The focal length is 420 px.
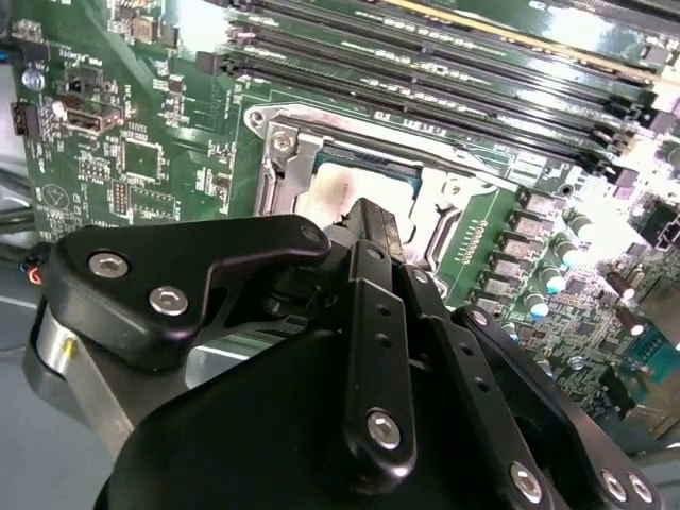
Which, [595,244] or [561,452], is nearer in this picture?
[561,452]

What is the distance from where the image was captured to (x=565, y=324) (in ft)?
0.66

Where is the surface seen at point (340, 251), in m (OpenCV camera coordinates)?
(0.001, 0.000, 0.125)

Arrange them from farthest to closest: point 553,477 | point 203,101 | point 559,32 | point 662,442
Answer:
point 662,442 → point 203,101 → point 559,32 → point 553,477

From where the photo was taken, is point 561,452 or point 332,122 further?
point 332,122

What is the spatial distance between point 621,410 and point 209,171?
8.66 inches

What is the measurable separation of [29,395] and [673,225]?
27.1 cm

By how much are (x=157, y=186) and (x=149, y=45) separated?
2.22 inches

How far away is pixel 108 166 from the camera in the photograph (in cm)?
18.0

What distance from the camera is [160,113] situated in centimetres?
16.6

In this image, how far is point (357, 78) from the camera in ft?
0.50

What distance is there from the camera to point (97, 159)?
0.18m

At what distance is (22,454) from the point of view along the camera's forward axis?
0.511 ft

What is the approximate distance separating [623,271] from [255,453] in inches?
7.38

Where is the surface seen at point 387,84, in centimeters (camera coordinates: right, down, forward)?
(1.8, -6.0, 15.2)

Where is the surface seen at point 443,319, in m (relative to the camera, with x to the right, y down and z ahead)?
(0.028, 0.018, 0.112)

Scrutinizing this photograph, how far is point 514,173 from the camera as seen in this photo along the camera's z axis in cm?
16.7

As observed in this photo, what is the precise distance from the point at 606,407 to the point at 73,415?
0.809ft

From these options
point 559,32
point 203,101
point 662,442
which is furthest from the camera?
point 662,442

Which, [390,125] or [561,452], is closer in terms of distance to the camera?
[561,452]

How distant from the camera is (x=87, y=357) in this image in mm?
70

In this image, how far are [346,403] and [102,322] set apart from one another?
0.04m

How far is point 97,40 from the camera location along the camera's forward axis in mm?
154
